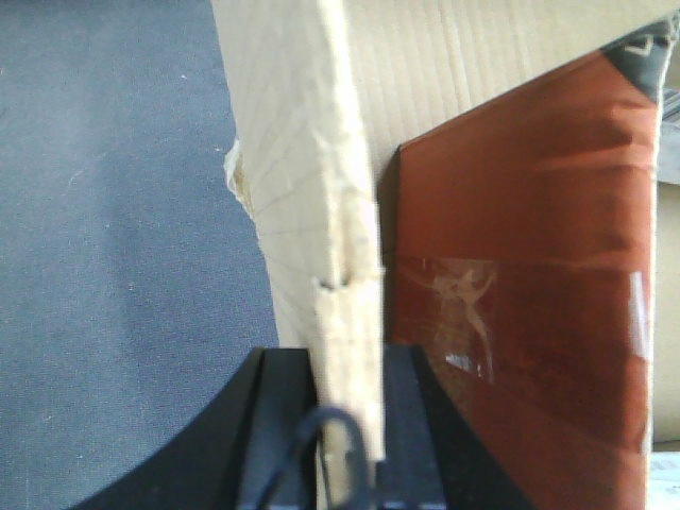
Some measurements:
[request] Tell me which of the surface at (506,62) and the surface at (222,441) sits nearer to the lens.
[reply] surface at (222,441)
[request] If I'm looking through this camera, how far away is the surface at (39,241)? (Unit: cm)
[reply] 52.0
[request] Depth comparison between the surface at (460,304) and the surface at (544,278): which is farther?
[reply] surface at (460,304)
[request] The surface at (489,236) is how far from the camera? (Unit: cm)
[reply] 14.8
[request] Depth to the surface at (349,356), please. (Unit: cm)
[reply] 8.1
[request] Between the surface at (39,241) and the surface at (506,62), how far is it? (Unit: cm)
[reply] 46.0
